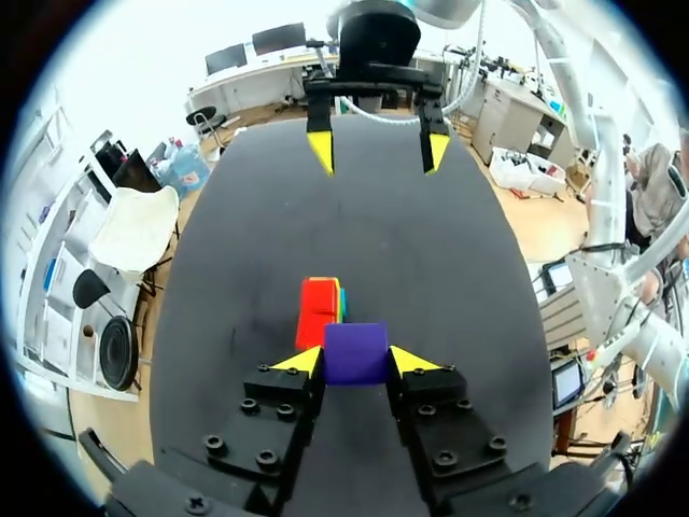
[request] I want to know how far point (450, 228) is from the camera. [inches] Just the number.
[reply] 14.7
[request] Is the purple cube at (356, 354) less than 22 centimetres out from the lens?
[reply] Yes.
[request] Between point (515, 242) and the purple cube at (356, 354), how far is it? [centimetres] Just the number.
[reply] 41.3
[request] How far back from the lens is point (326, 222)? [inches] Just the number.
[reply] 15.1
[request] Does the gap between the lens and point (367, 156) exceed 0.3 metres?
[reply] Yes.
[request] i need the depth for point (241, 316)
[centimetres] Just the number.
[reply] 30.3
